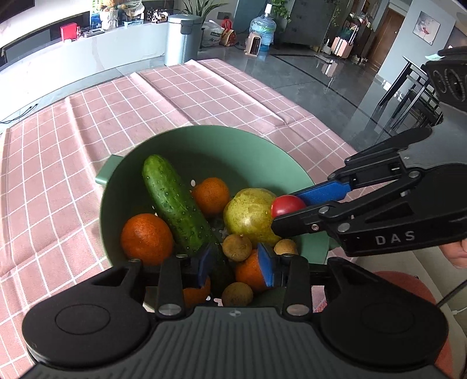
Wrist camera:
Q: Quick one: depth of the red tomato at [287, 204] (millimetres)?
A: It's roughly 165 millimetres from the lens.
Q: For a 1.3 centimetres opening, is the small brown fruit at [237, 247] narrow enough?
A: no
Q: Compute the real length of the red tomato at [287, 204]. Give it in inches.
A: Best guess, 1.0 inches.
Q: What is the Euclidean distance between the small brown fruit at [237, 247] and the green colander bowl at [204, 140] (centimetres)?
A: Close to 12.2 centimetres.
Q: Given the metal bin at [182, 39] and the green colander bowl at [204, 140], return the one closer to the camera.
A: The green colander bowl.
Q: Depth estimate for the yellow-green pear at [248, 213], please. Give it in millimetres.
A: 203 millimetres from the camera.
